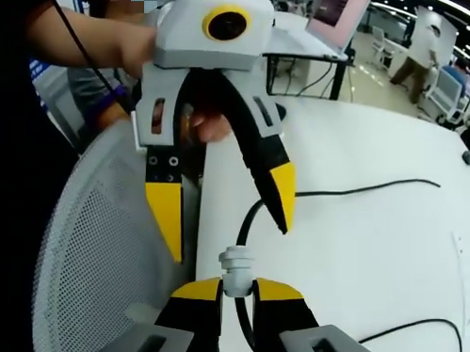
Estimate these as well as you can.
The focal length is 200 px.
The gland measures 0.7 inches across.
